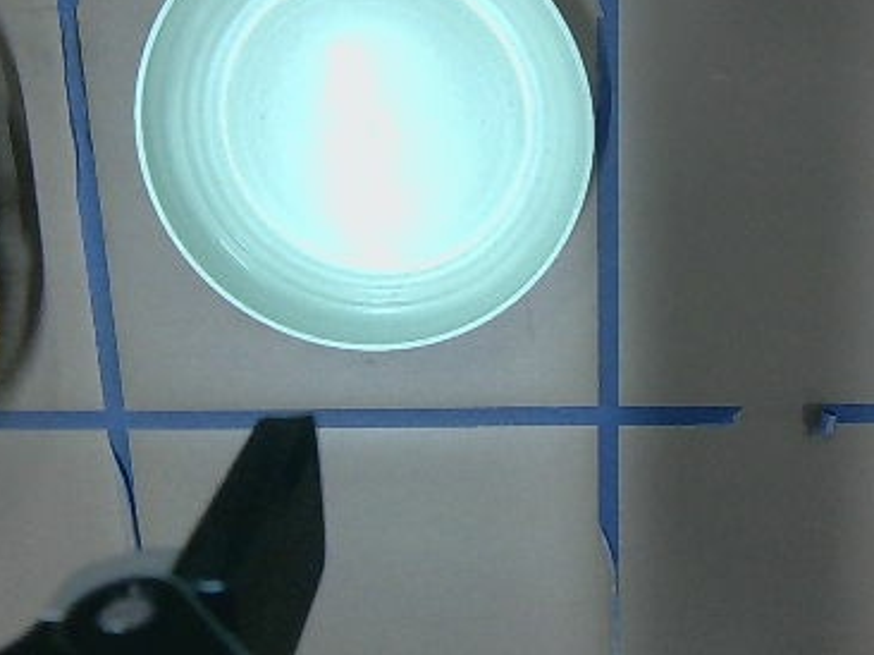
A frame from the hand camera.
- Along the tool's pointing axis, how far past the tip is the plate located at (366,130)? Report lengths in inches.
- About 13.2in.
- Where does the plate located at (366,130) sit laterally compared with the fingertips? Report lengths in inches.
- 4.4in to the left.
